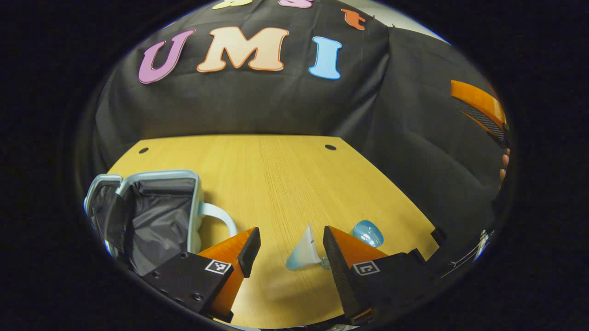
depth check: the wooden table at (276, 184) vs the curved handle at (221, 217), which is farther the wooden table
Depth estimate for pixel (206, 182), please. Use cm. roughly 33 cm
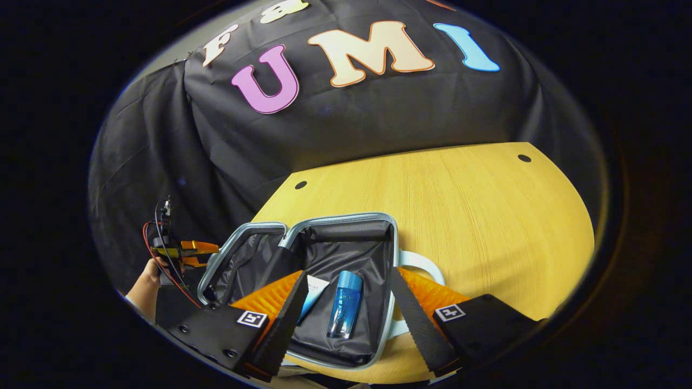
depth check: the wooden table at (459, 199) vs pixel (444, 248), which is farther the wooden table at (459, 199)
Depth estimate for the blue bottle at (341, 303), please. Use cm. roughly 25 cm
